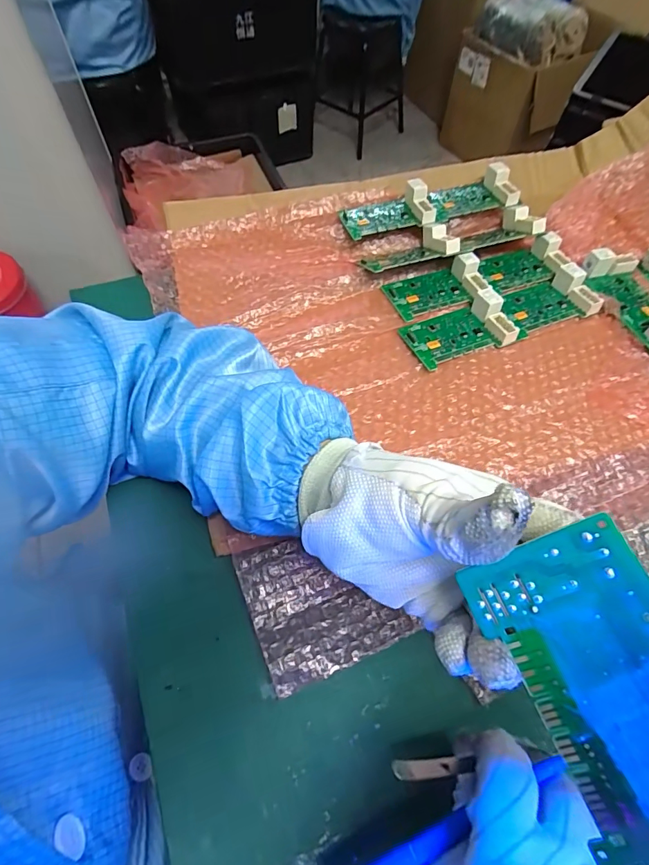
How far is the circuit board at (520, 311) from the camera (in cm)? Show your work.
Opposite edges: (410, 351), (568, 299)
Actual size ~ 15.7 cm
Apparent size = sqrt((568 - 410)**2 + (351 - 299)**2) = 166 px
Focal length ~ 440 px
Depth = focal length * actual size / apparent size = 440 * 15.7 / 166 = 41.6 cm
